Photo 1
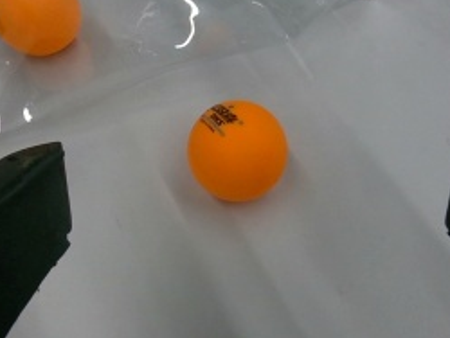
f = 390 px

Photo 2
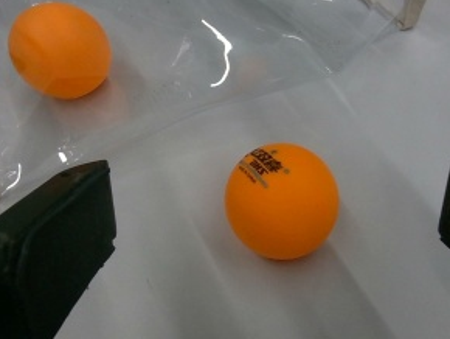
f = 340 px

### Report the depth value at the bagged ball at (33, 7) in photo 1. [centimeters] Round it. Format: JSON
{"result_cm": 17}

